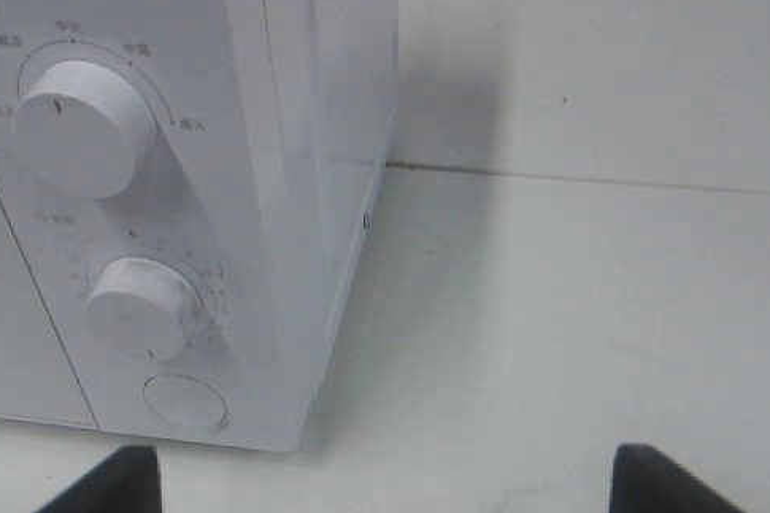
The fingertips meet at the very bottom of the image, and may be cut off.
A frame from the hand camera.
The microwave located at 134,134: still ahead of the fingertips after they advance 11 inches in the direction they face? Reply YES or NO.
NO.
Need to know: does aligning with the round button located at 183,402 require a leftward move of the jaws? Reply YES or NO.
YES.
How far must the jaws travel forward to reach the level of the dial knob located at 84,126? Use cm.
About 12.9 centimetres along the axis.
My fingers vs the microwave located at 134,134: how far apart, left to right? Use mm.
That's 70 millimetres to the left.
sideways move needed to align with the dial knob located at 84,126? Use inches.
I'd say 3.3 inches to the left.
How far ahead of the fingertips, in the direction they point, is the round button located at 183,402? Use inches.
About 7.7 inches, forward only.
